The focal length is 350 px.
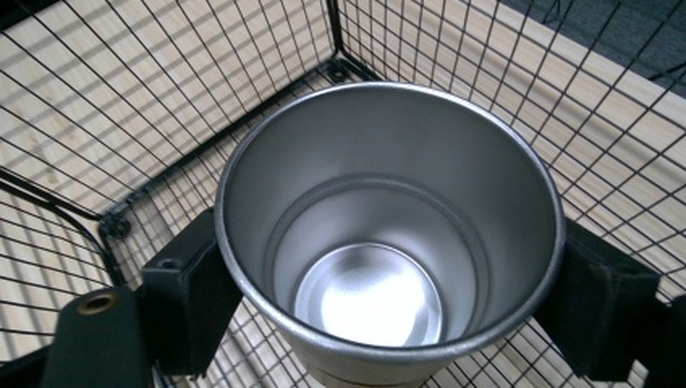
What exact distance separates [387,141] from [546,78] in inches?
7.18

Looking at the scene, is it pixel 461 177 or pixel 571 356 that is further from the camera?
pixel 461 177

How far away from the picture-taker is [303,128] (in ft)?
0.326

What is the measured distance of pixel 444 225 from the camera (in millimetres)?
118

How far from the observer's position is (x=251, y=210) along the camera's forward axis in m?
0.091

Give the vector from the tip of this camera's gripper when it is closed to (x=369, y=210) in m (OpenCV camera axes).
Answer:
(0.001, 0.000, 0.015)

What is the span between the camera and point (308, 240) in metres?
0.124

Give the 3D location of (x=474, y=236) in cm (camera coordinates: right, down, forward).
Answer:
(4.0, 1.3, 10.7)

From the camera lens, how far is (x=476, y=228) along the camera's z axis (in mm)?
105

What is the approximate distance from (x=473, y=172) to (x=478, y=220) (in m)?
0.015

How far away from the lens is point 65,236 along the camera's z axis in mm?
225

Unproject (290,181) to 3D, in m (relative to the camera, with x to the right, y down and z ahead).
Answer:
(-0.016, -0.004, 0.105)

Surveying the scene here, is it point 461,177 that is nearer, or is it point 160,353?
point 160,353

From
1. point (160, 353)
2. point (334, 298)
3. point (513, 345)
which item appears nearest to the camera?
point (160, 353)

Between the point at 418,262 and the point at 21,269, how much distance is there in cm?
24.6

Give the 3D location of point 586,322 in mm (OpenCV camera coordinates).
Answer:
(42, 22, 60)

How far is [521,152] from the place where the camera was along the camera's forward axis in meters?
0.085

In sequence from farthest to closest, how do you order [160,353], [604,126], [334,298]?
[604,126] > [334,298] > [160,353]

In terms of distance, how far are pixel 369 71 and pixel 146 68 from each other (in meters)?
0.186

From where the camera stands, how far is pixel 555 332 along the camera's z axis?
0.068m

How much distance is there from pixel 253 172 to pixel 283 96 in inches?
6.88

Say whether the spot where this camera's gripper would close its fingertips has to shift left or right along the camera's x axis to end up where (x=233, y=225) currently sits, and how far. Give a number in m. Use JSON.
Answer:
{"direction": "left", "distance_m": 0.033}

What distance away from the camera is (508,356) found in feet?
0.545

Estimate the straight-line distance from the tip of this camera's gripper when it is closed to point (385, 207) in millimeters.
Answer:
16

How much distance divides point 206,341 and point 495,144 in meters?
0.081

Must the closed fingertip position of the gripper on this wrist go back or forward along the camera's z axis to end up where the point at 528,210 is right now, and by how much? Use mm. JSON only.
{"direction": "back", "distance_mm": 28}

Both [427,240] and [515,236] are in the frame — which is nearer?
[515,236]
